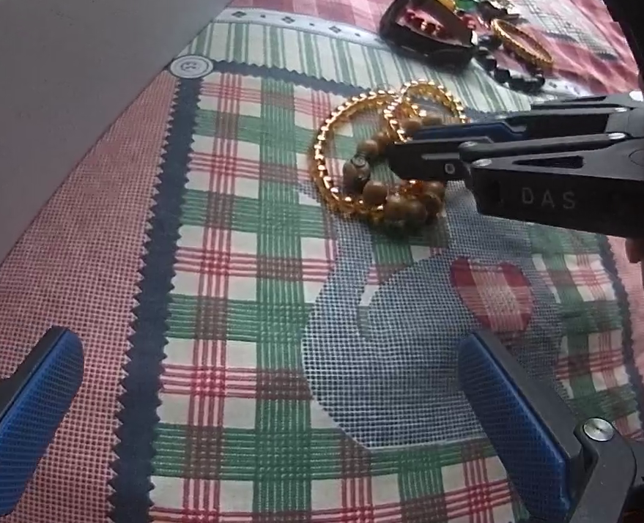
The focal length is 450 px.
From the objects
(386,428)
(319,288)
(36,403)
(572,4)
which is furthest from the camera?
(572,4)

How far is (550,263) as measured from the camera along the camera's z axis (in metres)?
0.22

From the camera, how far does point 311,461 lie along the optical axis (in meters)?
0.14

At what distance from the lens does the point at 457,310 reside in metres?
0.19

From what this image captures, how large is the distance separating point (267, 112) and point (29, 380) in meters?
0.18

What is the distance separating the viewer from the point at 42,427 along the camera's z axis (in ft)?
0.27

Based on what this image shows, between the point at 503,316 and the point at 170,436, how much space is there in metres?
0.15

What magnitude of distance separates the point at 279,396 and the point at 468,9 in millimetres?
380

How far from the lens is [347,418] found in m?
0.15

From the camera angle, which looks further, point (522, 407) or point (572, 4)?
point (572, 4)

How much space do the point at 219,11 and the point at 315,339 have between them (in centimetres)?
21.9

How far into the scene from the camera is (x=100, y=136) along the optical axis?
0.18 metres

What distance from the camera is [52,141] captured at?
14.5 centimetres

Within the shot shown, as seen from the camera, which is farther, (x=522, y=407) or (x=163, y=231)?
(x=163, y=231)

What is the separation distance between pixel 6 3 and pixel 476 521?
229mm

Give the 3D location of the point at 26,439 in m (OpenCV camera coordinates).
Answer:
(-0.059, 0.039, 0.074)

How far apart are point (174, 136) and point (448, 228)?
0.14m

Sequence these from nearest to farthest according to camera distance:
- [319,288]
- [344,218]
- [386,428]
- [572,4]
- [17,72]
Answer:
[17,72]
[386,428]
[319,288]
[344,218]
[572,4]

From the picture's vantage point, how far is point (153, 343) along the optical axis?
0.15 metres

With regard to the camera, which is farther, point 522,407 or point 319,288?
point 319,288

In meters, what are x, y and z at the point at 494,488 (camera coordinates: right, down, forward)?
(0.069, 0.090, 0.153)

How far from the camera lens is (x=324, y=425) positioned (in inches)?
5.85

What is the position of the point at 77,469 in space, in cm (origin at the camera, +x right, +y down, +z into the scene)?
(-7.4, 6.9, 11.7)
